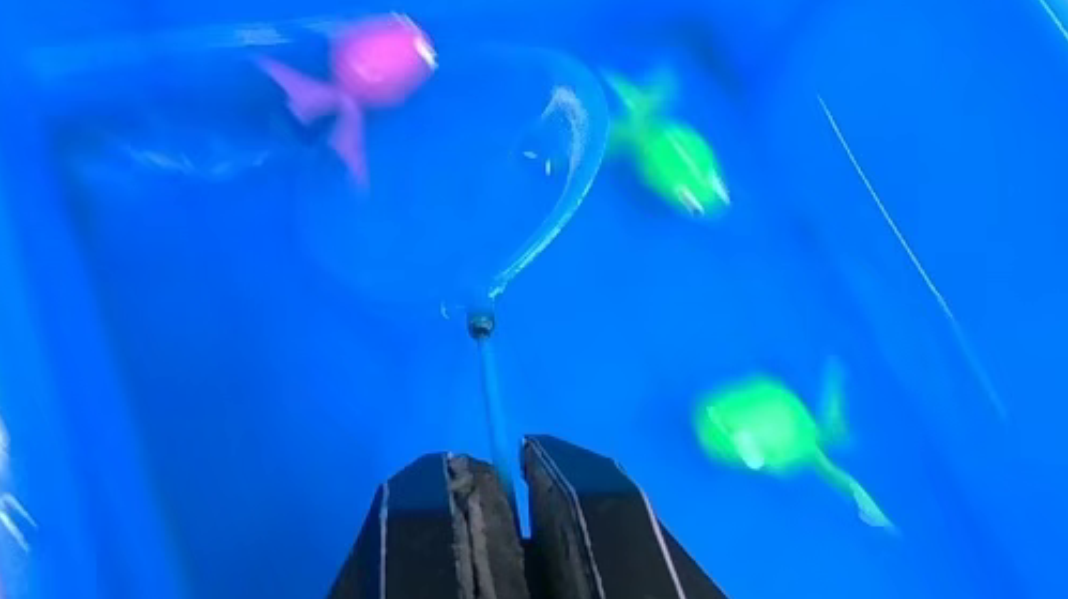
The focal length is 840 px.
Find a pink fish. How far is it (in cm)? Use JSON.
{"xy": [384, 60], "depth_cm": 18.1}
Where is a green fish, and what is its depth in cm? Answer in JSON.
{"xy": [675, 161], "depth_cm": 20.0}
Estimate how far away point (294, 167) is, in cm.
18.2
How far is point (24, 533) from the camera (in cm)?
8.7
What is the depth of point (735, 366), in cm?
19.1
